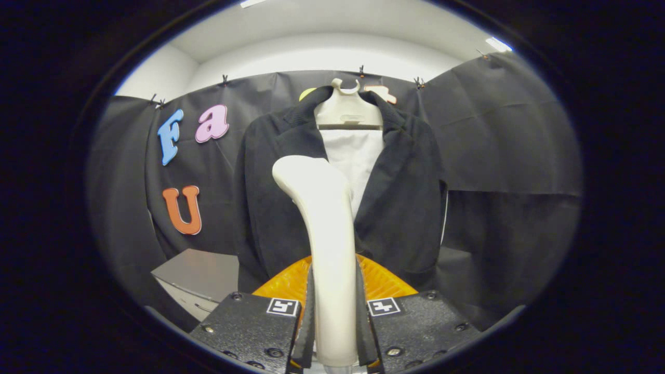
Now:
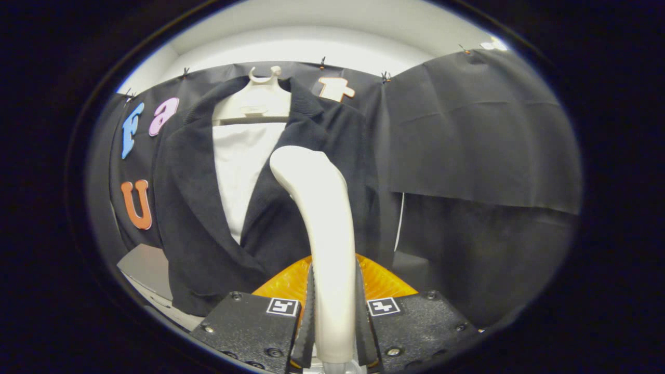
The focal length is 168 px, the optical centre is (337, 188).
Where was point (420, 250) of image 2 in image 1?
[463, 244]
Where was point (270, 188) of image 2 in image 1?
[374, 189]
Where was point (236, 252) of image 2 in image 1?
hidden
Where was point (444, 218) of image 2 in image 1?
[485, 212]
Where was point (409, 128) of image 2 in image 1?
[449, 131]
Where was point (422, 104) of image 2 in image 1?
[457, 108]
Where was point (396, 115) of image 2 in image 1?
[436, 119]
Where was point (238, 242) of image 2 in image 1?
hidden
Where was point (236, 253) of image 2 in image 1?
hidden
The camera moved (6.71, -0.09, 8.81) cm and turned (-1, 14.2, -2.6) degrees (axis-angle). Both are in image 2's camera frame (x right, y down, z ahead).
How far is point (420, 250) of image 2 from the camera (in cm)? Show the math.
Same point in image 1: (463, 244)
Lens distortion: too large to triangulate
Depth by eye ≈ 66.8 cm
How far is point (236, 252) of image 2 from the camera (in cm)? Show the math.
Same point in image 1: hidden, so can't triangulate
Depth by eye ≈ 15.3 cm
